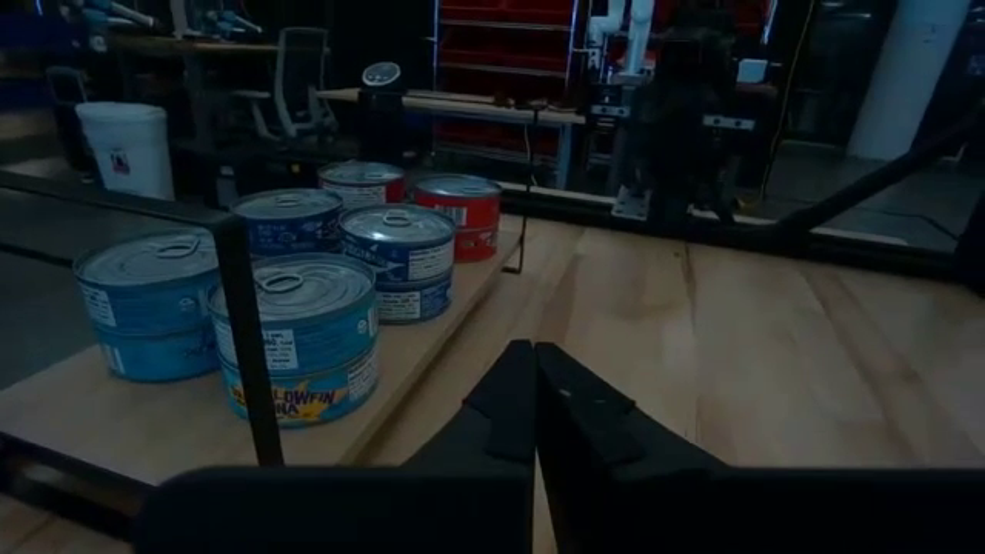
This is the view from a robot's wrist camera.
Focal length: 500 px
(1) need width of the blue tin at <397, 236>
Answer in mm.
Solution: Roughly 75 mm.
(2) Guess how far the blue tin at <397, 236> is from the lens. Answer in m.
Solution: 0.342 m or so.
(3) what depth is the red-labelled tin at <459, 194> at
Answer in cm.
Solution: Its depth is about 44.5 cm.
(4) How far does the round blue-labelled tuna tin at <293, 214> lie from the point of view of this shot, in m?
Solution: 0.368 m or so.
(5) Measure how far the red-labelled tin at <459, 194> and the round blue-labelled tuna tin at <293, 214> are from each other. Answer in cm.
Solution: Around 14.4 cm.
